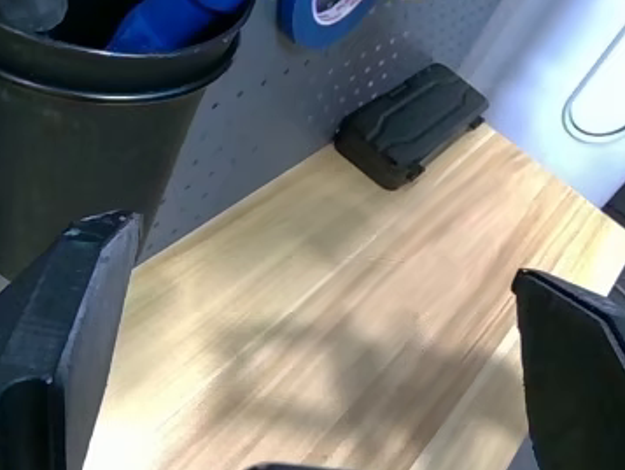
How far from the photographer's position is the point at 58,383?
0.258 feet

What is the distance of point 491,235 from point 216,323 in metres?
0.267

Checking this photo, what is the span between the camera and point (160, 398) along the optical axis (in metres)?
0.445

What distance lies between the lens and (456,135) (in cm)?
71.0

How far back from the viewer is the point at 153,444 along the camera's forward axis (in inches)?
16.60

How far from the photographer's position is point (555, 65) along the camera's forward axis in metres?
1.014

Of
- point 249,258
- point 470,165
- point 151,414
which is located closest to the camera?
point 151,414

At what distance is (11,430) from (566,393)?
7.7cm

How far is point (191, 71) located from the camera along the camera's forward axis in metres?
0.179

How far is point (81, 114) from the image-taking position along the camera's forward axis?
0.172m

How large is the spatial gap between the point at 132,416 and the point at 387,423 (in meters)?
0.167

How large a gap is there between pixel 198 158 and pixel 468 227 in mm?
274

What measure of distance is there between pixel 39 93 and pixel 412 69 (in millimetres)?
588

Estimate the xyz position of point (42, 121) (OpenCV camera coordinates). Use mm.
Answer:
(-68, -29, 172)

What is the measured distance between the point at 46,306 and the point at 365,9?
0.422 meters

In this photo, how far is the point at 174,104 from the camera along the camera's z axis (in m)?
0.184

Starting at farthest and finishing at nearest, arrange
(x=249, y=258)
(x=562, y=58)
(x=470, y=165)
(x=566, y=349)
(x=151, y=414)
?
(x=562, y=58), (x=470, y=165), (x=249, y=258), (x=151, y=414), (x=566, y=349)

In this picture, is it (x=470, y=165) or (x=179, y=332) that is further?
(x=470, y=165)

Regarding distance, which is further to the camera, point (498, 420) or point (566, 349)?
point (498, 420)

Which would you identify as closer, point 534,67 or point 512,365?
point 512,365

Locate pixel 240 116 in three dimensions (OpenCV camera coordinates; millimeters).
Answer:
(-49, -79, 464)

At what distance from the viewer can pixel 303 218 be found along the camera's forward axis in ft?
1.928

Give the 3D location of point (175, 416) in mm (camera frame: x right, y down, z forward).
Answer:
(-87, 115, 438)
